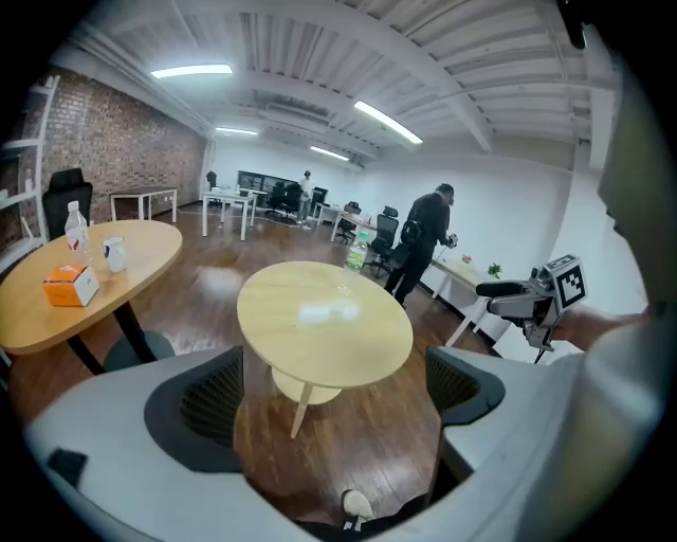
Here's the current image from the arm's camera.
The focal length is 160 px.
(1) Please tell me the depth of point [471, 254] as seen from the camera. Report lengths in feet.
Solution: 6.7
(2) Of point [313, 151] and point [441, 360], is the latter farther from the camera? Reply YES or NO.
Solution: NO.
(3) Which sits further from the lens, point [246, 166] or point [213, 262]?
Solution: point [246, 166]
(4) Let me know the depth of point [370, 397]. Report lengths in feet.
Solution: 2.9
